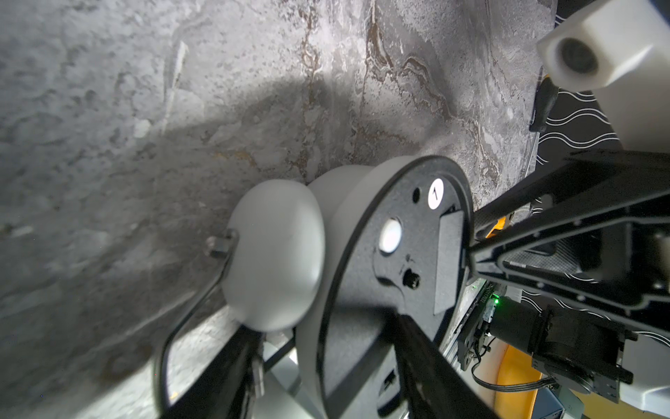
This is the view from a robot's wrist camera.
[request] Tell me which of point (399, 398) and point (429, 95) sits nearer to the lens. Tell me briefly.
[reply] Point (399, 398) is closer to the camera.
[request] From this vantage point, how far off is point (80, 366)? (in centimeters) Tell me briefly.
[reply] It's about 7.4 cm away.
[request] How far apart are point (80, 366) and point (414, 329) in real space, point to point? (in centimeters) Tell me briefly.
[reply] That's roughly 10.9 cm.
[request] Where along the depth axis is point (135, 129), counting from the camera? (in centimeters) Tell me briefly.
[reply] The depth is 7.3 cm.
